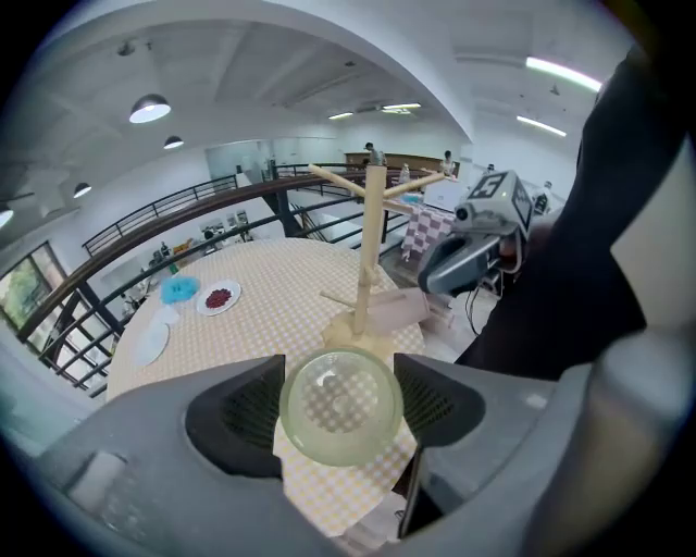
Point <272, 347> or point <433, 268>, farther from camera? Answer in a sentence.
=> Point <272, 347>, it's more distant.
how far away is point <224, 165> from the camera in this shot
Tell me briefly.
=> Approximately 440.5 centimetres.
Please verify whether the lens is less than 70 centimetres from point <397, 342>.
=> Yes.
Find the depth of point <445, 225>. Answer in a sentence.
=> Point <445, 225> sits about 108.4 centimetres away.
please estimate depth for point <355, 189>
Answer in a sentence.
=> It's about 17.1 centimetres away.
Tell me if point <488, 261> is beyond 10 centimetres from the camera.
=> Yes.
